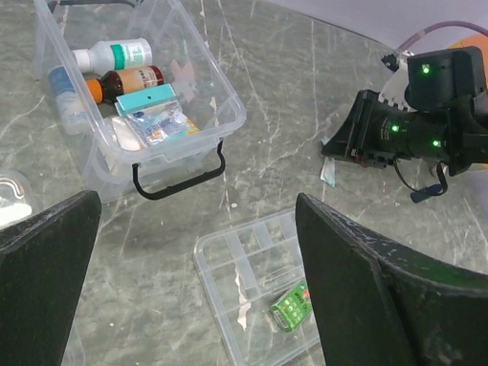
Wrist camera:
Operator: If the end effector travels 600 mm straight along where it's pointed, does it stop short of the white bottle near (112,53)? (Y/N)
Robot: N
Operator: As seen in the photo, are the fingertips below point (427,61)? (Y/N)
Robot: Y
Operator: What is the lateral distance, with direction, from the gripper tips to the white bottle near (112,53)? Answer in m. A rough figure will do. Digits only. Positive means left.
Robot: 0.13
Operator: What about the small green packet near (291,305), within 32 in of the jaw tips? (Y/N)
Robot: Y
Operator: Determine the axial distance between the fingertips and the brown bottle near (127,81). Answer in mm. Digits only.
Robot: 281
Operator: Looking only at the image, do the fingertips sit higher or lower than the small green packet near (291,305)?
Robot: higher
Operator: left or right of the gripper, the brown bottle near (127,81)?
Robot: left
